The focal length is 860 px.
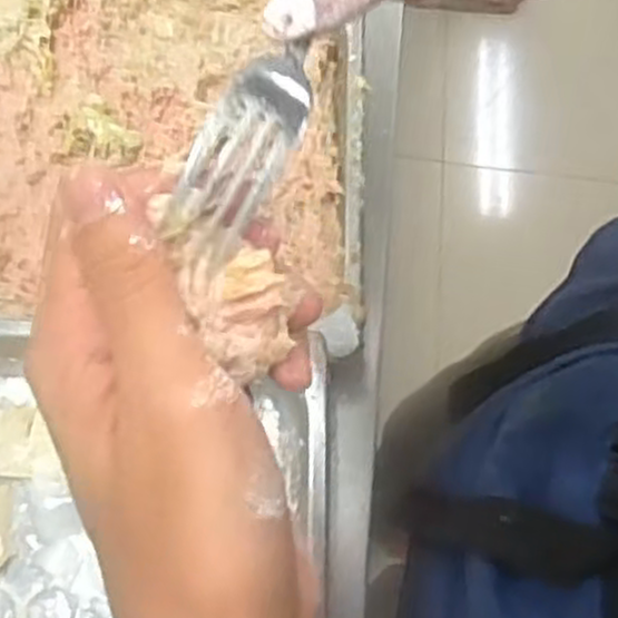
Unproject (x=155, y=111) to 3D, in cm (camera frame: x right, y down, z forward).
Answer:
(-12.0, -15.2, 65.6)

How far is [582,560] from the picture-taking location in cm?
41.6

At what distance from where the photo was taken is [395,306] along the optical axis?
199.3 cm

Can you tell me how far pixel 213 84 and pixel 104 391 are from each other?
1.722 ft

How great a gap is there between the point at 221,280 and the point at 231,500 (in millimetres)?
66

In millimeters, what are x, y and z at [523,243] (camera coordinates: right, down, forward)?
(458, -144, 1937)

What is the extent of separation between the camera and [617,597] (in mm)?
396

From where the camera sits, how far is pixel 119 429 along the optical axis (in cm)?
19.1

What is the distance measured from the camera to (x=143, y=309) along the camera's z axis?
0.199 m

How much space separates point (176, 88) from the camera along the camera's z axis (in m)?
0.676

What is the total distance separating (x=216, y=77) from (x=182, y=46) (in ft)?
0.127

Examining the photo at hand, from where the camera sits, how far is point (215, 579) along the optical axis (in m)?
0.187

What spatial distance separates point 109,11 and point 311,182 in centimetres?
21.6

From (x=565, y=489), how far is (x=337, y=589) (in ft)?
0.763

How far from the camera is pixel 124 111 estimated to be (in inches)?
25.20

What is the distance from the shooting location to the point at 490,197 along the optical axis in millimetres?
1878

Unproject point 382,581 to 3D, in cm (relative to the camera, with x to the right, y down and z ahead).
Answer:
(6.2, 24.0, 77.3)
